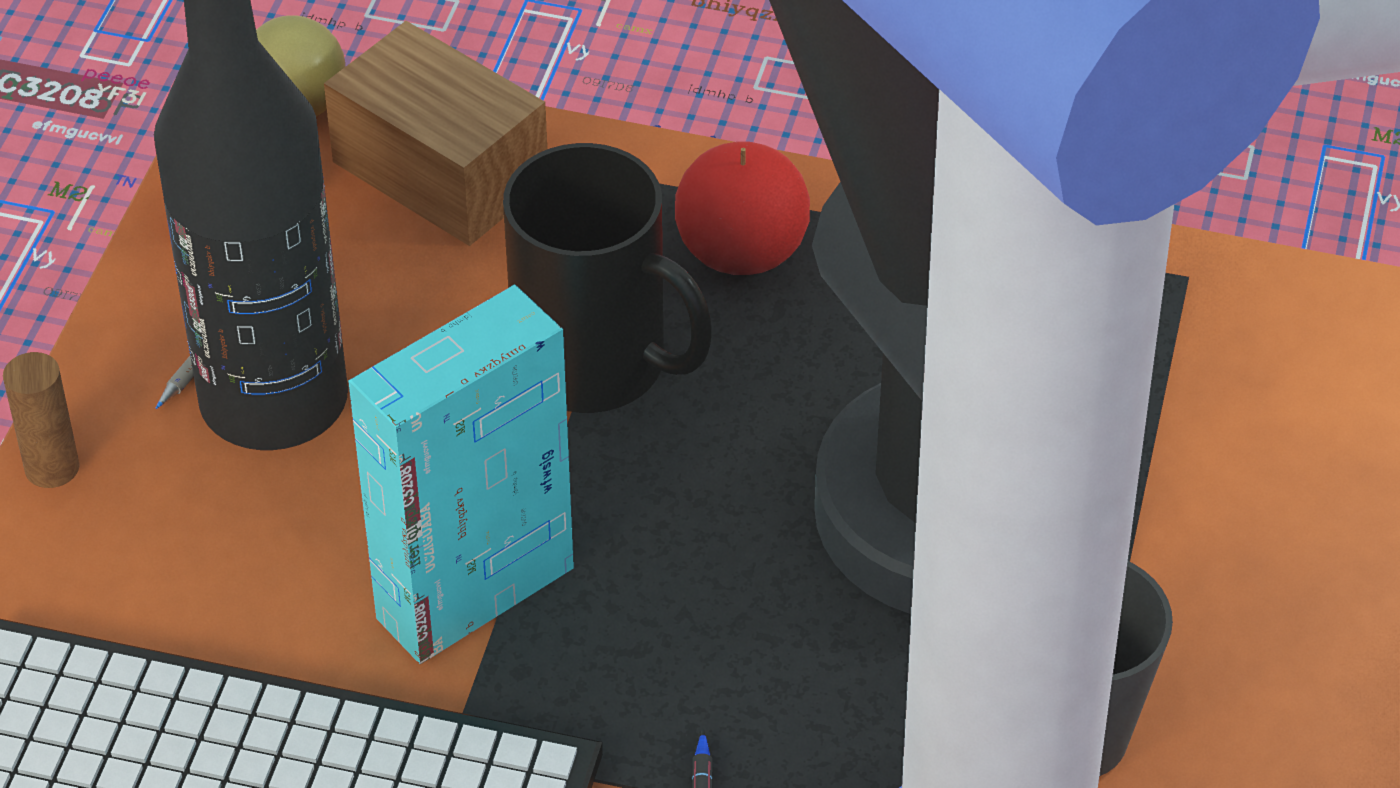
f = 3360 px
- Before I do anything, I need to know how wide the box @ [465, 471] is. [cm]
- Roughly 10 cm.
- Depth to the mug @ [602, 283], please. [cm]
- Roughly 163 cm.
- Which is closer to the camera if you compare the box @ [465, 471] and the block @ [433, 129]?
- The box.
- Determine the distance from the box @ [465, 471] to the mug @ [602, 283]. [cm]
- Roughly 15 cm.
